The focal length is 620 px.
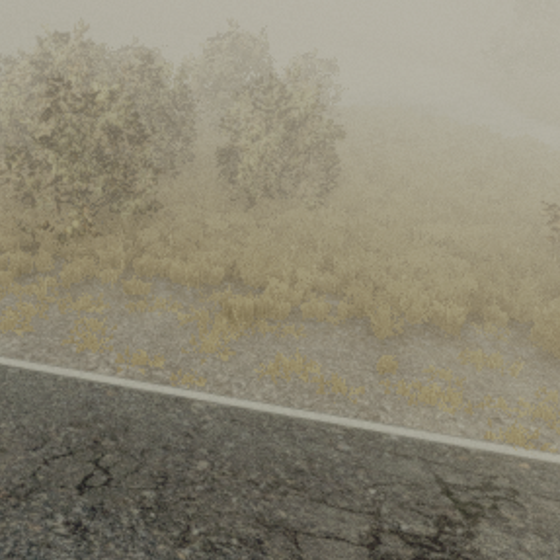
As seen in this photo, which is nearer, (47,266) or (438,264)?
(47,266)

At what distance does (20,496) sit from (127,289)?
4.67 meters

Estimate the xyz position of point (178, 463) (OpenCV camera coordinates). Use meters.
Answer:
(-1.04, 1.80, 6.31)

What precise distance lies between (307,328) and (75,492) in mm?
4653

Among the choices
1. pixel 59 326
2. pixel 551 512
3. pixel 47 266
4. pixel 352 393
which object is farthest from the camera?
pixel 47 266

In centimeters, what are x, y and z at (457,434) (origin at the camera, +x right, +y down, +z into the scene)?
(192, 169, 771)

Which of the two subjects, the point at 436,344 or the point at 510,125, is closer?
the point at 436,344

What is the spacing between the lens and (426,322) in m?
10.2

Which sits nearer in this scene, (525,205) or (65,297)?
(65,297)

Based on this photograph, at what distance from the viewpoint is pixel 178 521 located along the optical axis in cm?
562

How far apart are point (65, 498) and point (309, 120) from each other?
10.9 m

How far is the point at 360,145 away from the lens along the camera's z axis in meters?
20.7

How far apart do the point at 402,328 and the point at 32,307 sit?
5.56 metres

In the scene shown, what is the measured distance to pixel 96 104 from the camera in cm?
1078

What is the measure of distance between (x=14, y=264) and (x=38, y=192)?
7.75 feet

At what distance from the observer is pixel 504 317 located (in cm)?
1036

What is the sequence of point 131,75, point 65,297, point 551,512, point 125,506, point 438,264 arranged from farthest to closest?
point 131,75, point 438,264, point 65,297, point 551,512, point 125,506

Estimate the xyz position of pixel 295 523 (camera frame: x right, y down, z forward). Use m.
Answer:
(0.08, 2.12, 5.84)

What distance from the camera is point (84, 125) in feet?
35.9

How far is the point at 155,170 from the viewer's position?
1195cm

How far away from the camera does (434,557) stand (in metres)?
5.77

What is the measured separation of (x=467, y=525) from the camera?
243 inches
